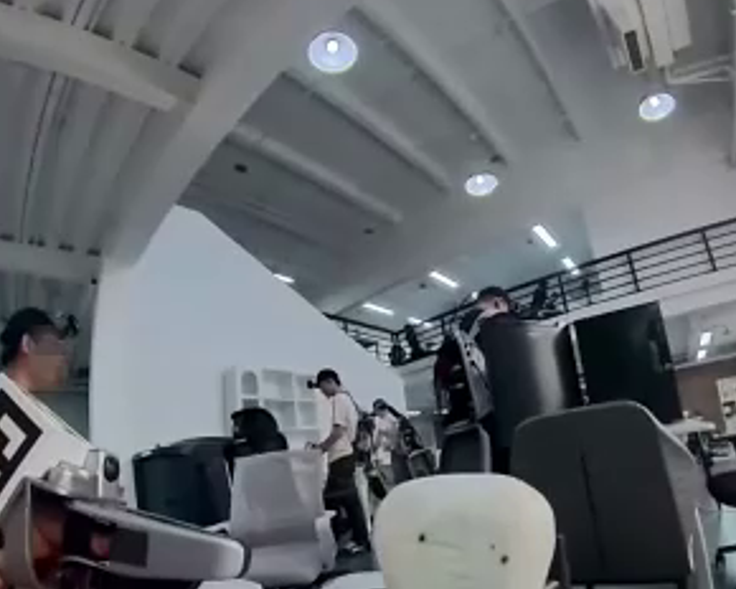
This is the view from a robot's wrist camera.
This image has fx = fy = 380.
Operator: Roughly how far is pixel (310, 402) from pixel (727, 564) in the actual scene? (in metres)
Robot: 3.50 metres
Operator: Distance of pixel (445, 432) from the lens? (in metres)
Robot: 1.45 metres
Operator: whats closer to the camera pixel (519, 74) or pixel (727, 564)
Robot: Pixel (727, 564)
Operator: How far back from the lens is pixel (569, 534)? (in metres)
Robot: 0.58 metres
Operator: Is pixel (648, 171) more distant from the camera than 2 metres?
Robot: Yep
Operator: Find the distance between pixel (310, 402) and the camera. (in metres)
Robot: 3.70 metres
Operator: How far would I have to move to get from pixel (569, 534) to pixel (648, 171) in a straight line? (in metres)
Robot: 5.18 metres
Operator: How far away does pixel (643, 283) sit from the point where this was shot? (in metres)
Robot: 3.92 metres
